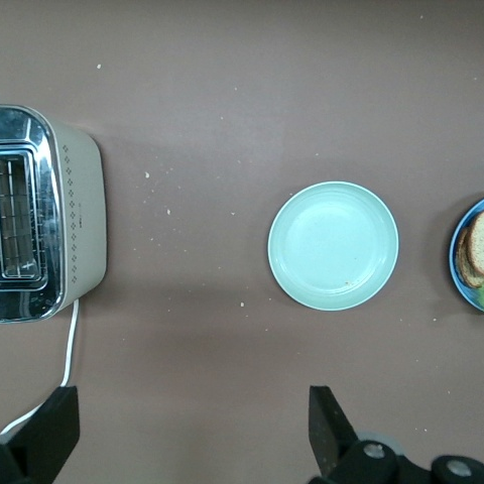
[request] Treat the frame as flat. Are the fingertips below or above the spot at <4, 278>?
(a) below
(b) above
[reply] a
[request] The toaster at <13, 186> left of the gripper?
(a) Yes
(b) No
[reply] a
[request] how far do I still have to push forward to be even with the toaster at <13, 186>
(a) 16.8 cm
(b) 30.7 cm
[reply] b
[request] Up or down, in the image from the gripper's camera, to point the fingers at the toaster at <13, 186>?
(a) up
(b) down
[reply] a
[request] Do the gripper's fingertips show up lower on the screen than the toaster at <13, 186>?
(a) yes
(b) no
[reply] a
